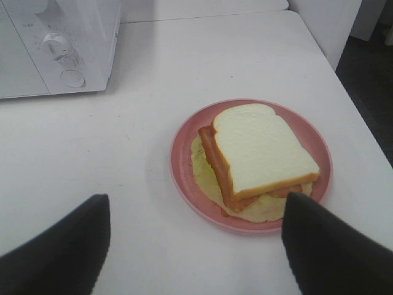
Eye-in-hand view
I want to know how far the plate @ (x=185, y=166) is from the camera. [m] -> The depth of the plate @ (x=185, y=166) is 0.418 meters.
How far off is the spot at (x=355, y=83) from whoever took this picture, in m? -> The spot at (x=355, y=83) sits 1.514 meters from the camera.
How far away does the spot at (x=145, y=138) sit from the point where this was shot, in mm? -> In this image, the depth of the spot at (x=145, y=138) is roughly 466 millimeters.
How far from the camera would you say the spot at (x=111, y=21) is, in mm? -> The depth of the spot at (x=111, y=21) is 583 millimeters.
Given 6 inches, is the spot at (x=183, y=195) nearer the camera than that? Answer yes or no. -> no
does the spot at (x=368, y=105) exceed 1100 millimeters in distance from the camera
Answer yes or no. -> yes
